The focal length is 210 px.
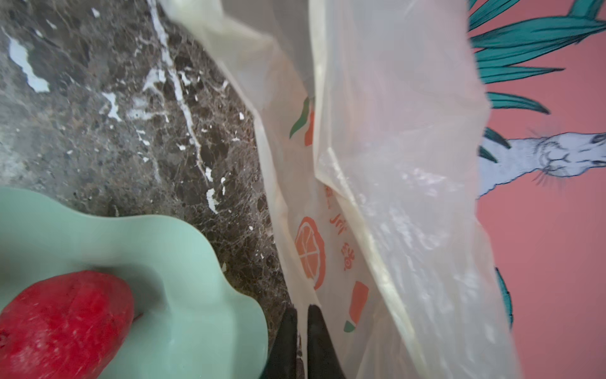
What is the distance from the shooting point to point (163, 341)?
16.0 centimetres

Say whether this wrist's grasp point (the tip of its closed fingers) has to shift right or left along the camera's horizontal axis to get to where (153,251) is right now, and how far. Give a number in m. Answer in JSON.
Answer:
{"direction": "left", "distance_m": 0.087}

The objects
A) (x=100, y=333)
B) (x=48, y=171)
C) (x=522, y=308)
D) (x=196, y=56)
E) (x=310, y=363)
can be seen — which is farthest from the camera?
(x=522, y=308)

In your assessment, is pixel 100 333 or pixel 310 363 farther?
pixel 100 333

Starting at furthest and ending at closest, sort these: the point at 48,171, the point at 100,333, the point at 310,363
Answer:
the point at 48,171, the point at 100,333, the point at 310,363

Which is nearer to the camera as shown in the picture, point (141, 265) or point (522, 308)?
point (141, 265)

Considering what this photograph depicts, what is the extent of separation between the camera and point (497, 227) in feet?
1.302

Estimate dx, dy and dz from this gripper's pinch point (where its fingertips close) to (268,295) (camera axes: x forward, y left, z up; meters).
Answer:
(0.120, 0.032, -0.044)

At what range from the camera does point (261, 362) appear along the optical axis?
14.1 centimetres

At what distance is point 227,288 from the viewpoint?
0.132 meters

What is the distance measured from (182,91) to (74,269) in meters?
0.136

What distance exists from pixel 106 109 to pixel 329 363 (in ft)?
0.667

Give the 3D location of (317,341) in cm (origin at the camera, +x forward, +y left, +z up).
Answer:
(7.2, -0.6, -4.6)

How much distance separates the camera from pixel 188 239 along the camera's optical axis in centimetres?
12.6

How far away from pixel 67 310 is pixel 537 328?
59.2 cm

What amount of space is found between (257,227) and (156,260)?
0.305 feet

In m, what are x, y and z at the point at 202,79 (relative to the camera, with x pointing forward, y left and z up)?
(0.186, 0.085, 0.094)

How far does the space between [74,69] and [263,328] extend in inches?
8.25

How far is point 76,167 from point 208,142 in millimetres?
87

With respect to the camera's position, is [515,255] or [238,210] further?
[515,255]

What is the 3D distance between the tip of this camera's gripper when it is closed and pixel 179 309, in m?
0.111

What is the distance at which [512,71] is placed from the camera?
15.01 inches

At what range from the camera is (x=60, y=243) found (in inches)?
4.12

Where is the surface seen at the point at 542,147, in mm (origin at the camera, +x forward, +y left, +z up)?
(353, -404, 73)

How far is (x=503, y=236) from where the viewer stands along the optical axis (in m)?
0.391

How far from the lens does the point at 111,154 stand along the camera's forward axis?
0.508ft

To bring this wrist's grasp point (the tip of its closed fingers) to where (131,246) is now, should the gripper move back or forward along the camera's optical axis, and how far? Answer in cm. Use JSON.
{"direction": "forward", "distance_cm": 2.3}
